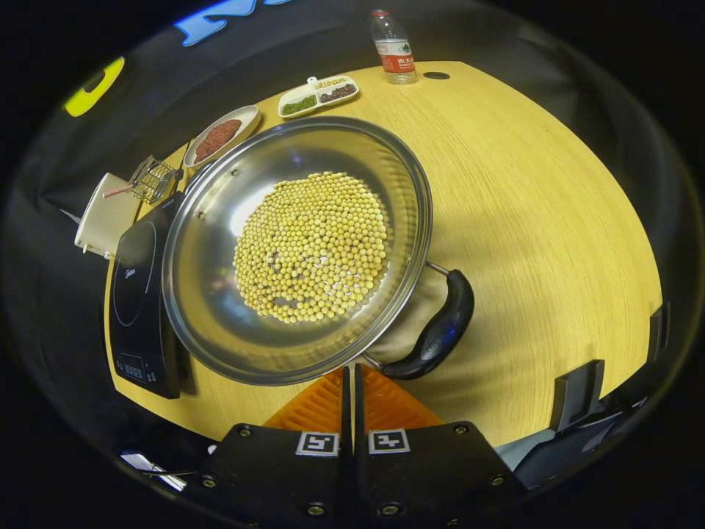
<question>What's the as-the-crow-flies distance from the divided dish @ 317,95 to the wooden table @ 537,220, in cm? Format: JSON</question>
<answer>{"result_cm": 43.9}</answer>
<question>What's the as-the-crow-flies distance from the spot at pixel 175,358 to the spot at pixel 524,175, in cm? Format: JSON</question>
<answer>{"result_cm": 51.2}</answer>
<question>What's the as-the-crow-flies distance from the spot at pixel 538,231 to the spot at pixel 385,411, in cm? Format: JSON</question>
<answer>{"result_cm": 22.8}</answer>
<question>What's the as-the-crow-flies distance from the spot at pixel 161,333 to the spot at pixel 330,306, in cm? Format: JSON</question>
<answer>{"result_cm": 22.9}</answer>
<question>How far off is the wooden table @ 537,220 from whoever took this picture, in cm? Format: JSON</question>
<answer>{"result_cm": 18.5}</answer>
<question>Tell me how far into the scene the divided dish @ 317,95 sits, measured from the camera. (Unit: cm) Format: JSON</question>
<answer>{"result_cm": 34.2}</answer>
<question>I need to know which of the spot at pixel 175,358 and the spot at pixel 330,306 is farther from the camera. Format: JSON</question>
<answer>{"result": "spot at pixel 175,358"}</answer>
